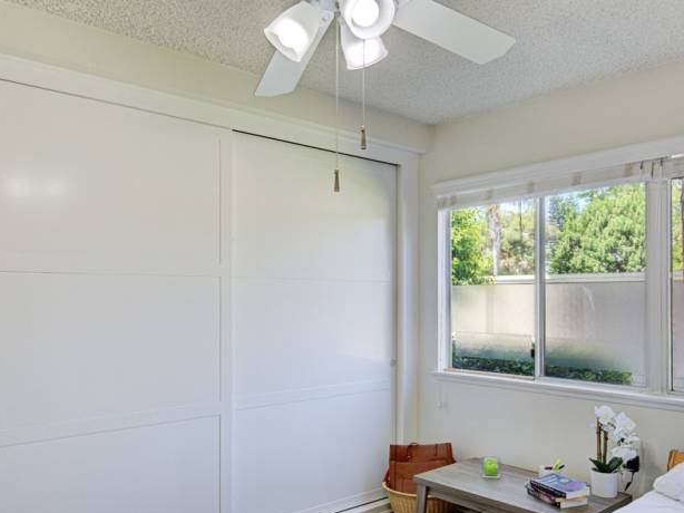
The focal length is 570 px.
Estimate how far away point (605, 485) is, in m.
2.719
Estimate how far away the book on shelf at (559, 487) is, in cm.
267.0
